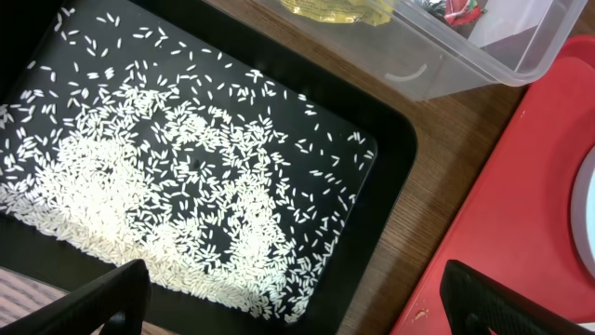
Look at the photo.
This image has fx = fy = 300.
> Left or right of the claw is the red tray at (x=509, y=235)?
The red tray at (x=509, y=235)? right.
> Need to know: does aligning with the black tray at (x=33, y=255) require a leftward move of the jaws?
Yes
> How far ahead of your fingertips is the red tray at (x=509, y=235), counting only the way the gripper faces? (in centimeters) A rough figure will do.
Estimated 14 centimeters.
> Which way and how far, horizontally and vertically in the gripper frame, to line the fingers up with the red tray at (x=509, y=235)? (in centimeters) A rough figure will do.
Shift 19 centimeters to the right and 10 centimeters down.
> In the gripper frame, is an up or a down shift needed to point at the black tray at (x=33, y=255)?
It's down in the gripper's frame.
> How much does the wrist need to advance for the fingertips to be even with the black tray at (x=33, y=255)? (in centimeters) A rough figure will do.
7 centimeters along the approach axis.
